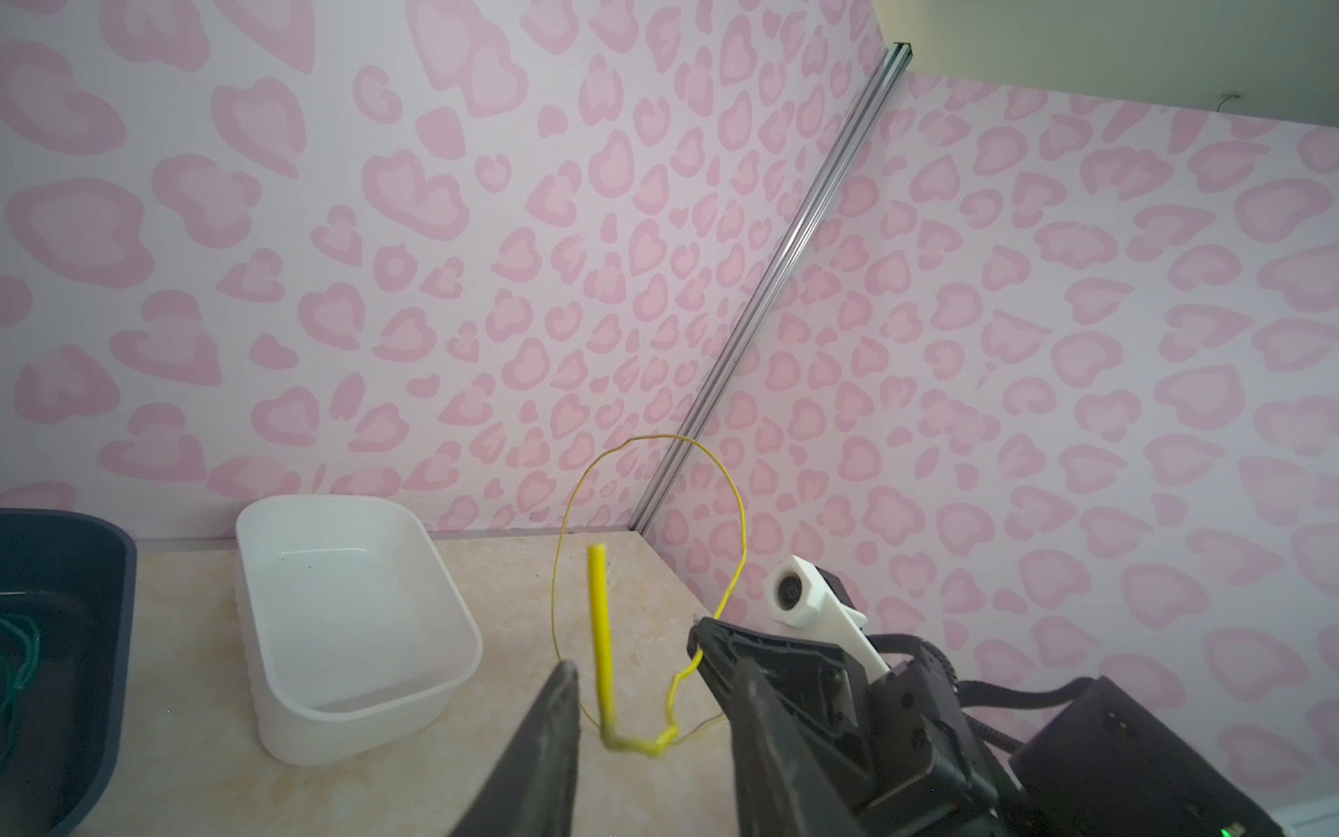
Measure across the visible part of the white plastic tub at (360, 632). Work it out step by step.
Real span ≈ 24.5 cm
Edge pixels: (334, 496), (381, 743)
Apparent span = √((381 - 334)² + (743 - 496)²) = 251 px
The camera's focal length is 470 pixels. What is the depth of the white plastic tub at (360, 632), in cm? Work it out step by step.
Depth = focal length × real span / apparent span = 470 × 24.5 / 251 = 45.9 cm
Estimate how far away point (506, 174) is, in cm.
51.3
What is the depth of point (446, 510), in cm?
66.7
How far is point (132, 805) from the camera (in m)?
0.28
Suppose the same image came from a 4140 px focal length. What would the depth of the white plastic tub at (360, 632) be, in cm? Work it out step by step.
Depth = focal length × real span / apparent span = 4140 × 24.5 / 251 = 404.1 cm
